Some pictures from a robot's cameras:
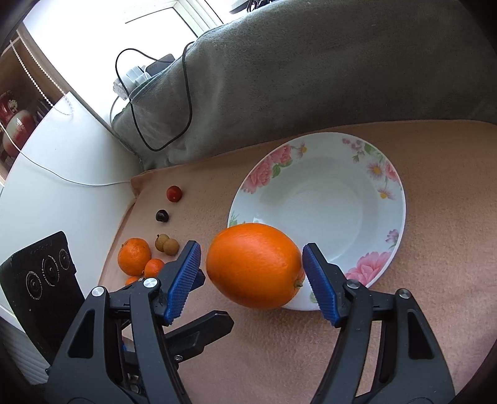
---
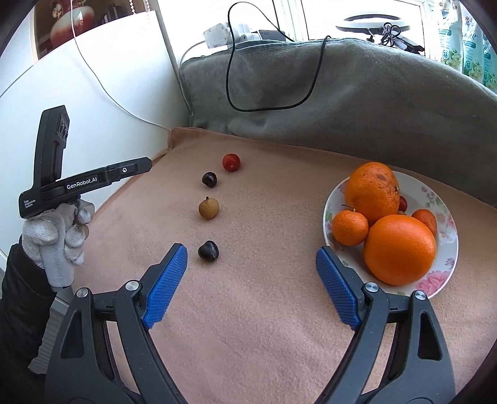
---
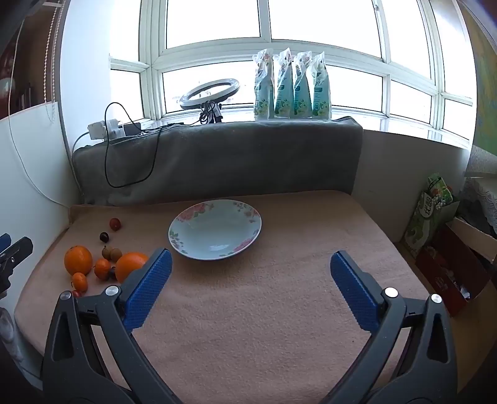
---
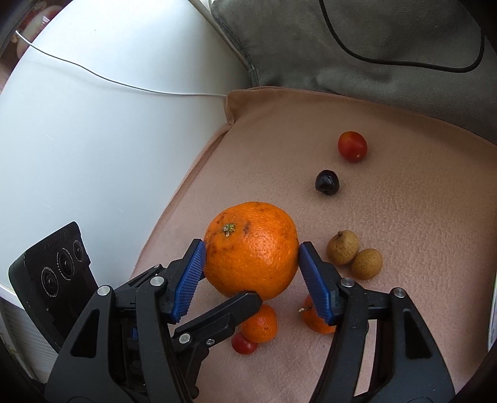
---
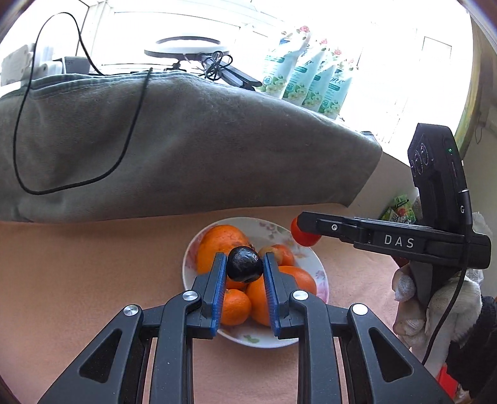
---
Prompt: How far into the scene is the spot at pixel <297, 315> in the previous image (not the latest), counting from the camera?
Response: 14.3 cm

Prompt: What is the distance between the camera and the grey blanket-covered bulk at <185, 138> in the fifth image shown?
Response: 19.6 cm

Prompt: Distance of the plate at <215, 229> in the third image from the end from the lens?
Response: 38.2 cm

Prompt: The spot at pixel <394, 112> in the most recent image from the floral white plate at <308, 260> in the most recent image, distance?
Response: 201.5 cm

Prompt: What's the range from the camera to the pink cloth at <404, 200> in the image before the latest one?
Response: 13.4 cm

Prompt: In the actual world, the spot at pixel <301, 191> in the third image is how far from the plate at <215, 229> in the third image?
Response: 23.9 cm

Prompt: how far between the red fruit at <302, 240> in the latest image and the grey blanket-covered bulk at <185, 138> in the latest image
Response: 15.9 cm

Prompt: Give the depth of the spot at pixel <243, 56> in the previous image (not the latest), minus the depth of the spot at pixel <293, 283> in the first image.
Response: 14.6 cm

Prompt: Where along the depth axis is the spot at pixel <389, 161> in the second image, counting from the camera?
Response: 23.0 cm

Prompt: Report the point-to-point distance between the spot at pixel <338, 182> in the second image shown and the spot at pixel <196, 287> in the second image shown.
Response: 23.3 cm

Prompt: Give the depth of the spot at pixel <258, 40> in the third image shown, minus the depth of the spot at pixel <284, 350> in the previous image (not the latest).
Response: 72.0 cm

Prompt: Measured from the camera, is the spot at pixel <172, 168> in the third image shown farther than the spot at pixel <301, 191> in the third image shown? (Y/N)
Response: N

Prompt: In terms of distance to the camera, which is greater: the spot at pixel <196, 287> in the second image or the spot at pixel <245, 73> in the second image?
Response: the spot at pixel <245, 73> in the second image

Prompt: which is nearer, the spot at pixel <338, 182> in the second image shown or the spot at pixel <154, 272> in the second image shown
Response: the spot at pixel <154, 272> in the second image shown

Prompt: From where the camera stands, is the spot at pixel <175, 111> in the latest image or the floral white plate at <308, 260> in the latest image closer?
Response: the spot at pixel <175, 111> in the latest image

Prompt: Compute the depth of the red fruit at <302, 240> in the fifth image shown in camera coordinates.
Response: 18.1 cm

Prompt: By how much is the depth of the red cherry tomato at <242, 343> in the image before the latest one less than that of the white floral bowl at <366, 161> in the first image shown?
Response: 3.0 cm

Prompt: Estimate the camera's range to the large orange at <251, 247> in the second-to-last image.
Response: 10.8 cm

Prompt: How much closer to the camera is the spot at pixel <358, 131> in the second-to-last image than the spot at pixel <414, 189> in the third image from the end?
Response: 30.6 cm

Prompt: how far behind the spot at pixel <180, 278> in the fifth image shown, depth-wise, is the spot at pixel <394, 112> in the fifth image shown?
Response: 118.8 cm

